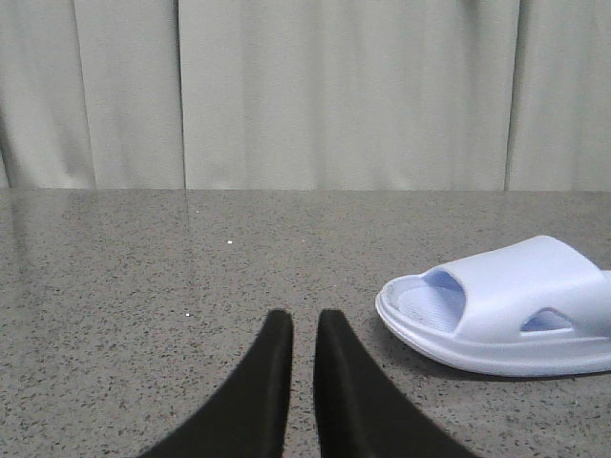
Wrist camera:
Along the tool axis, the slipper seen at <520, 309> sits beyond the tool tip by 13.0 cm.
Measured against the claw, the slipper seen at <520, 309> lies right.
